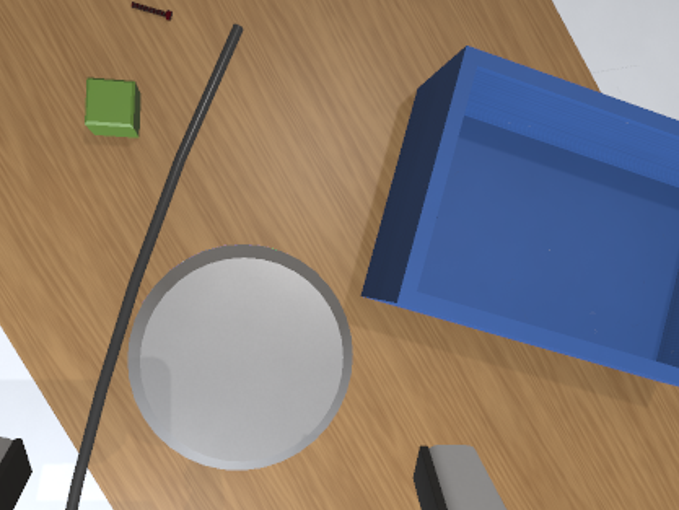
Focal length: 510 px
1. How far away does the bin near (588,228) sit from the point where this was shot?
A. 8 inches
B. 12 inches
B. 12 inches
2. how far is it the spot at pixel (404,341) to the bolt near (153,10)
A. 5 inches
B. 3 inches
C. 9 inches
C. 9 inches
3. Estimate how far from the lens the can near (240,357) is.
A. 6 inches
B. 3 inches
A. 6 inches
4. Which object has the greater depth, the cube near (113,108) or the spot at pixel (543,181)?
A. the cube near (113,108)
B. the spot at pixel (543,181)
B. the spot at pixel (543,181)
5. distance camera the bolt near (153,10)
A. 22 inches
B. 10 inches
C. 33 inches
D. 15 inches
B. 10 inches
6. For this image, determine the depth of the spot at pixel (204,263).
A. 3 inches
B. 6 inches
B. 6 inches
